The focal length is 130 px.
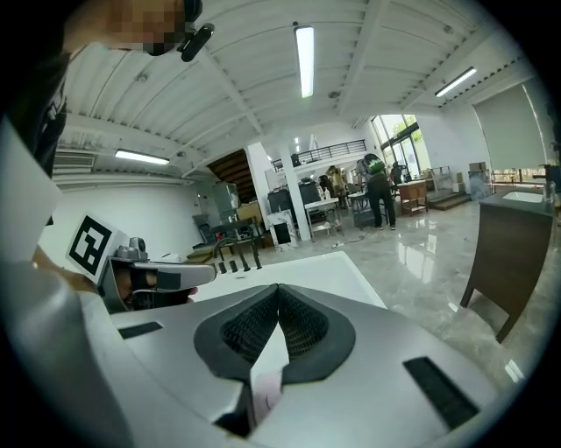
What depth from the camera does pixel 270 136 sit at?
2.86 meters

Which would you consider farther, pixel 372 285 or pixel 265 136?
pixel 265 136

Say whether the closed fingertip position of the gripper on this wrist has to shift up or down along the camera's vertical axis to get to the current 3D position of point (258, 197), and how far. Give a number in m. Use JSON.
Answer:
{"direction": "up", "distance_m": 0.642}

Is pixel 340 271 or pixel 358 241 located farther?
pixel 358 241

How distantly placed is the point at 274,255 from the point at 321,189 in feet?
6.29

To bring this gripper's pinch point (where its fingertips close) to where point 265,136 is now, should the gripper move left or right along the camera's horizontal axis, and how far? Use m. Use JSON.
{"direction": "left", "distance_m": 0.363}

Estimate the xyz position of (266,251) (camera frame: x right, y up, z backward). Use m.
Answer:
(-0.310, -0.703, -2.921)

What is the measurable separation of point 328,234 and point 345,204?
1.62 metres

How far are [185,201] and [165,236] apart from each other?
147.7 centimetres

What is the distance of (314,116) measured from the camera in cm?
258.1

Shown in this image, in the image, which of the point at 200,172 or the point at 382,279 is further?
the point at 200,172

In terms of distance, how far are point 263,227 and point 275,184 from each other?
167.2 cm

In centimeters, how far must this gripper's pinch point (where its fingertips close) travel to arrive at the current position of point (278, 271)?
79.3

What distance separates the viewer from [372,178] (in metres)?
2.16

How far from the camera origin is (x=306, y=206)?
277.1cm

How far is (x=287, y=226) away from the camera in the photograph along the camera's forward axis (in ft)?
8.63

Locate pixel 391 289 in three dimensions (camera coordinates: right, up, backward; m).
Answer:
(1.006, -0.627, -0.912)

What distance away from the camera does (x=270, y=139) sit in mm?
3067

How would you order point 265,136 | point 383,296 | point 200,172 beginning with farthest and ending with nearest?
point 200,172 > point 265,136 > point 383,296

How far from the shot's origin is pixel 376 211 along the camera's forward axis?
90.73 inches

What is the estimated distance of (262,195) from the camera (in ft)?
11.34

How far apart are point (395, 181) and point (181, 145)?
18.736 ft

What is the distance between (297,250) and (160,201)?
399.9cm

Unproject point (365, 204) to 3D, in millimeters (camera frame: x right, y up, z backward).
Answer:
(1995, 378, -2775)

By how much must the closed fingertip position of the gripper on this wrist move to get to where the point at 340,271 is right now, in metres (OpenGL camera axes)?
(0.324, -0.220, -0.534)

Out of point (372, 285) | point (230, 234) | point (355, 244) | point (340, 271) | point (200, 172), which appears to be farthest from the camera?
point (200, 172)

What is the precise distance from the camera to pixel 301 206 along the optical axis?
294.7 centimetres
